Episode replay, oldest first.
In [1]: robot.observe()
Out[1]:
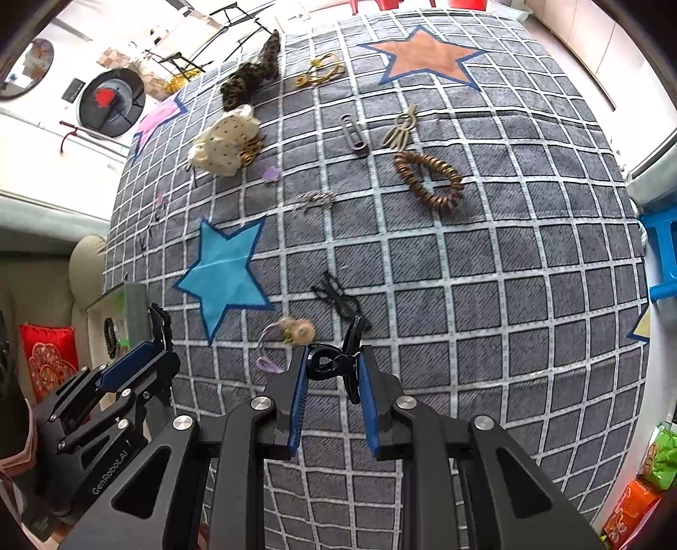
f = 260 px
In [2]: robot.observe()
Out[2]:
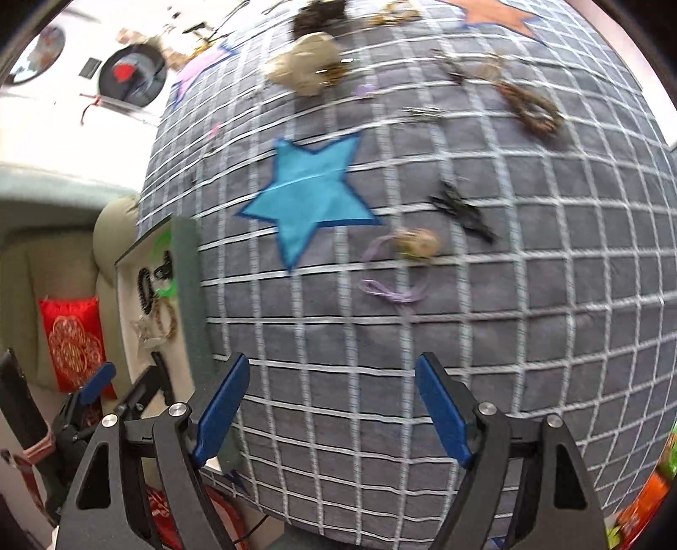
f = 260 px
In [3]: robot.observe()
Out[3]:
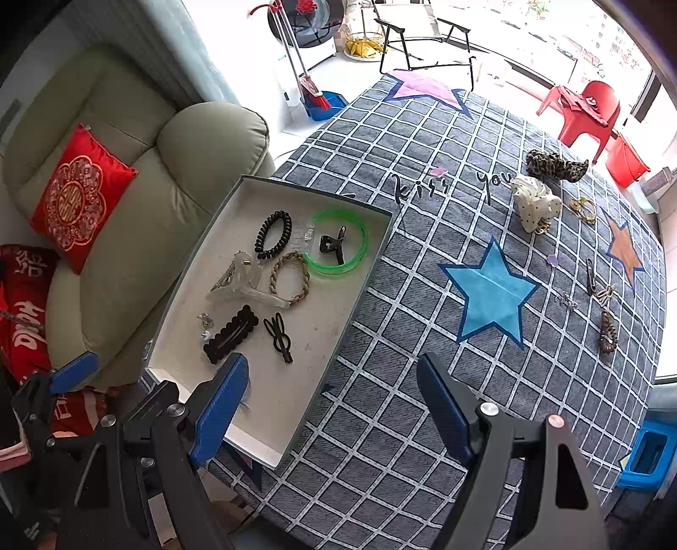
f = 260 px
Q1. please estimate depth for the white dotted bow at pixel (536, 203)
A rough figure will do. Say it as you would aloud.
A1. two hundred thirty-three millimetres

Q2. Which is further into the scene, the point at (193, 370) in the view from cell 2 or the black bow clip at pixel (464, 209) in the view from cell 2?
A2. the point at (193, 370) in the view from cell 2

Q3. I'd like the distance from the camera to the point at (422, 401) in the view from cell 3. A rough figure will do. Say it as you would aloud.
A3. two hundred thirty-nine millimetres

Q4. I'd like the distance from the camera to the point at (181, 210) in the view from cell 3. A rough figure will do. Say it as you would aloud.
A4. four hundred eighty-eight millimetres

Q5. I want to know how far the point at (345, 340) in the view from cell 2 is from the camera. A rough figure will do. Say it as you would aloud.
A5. one hundred ninety-six millimetres

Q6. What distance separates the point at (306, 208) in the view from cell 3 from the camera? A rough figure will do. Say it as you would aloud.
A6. three hundred thirteen millimetres

